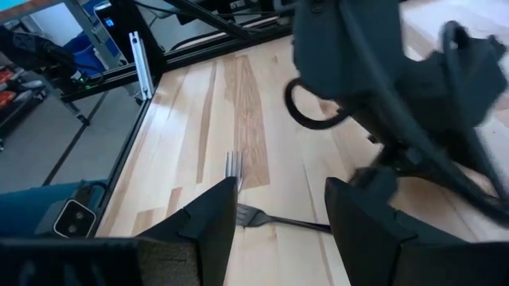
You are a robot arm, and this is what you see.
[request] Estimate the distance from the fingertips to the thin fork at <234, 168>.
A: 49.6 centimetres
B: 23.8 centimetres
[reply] B
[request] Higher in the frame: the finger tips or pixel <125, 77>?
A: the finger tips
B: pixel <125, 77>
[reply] B
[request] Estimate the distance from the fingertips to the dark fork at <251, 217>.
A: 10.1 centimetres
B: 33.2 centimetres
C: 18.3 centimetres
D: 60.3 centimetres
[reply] C
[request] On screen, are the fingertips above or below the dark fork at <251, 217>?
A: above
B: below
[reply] A
